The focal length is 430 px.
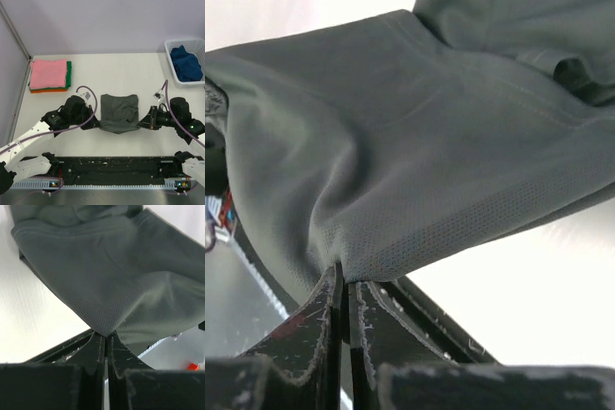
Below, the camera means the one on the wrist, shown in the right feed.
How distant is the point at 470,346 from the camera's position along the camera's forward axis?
1.035ft

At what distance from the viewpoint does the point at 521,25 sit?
0.892 ft

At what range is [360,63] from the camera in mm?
270

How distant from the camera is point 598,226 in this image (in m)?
0.254

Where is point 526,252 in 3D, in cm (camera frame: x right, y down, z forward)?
(7.3, 3.1, 28.3)

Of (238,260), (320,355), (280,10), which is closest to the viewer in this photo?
(320,355)

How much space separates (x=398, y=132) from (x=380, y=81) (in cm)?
5.5

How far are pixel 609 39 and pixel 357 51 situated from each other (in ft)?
0.476

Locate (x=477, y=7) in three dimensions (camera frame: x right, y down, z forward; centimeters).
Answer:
(4.3, -13.0, 29.2)

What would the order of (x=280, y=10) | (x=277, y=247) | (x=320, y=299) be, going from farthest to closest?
(x=280, y=10) → (x=277, y=247) → (x=320, y=299)

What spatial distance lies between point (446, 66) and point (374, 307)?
0.212 metres

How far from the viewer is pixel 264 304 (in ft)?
1.633

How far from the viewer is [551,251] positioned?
271mm

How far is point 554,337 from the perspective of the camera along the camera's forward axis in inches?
10.73

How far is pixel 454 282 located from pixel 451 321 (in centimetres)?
3.1

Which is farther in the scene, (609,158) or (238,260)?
(238,260)

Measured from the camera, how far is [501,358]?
11.69 inches

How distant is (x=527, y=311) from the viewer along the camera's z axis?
28.3 centimetres

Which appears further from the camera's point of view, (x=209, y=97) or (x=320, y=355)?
(x=209, y=97)

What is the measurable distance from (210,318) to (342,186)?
53.8 centimetres

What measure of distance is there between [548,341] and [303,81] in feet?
0.710

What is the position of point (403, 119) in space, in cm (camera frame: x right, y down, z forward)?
(-0.5, -4.6, 23.5)

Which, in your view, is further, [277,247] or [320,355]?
[277,247]
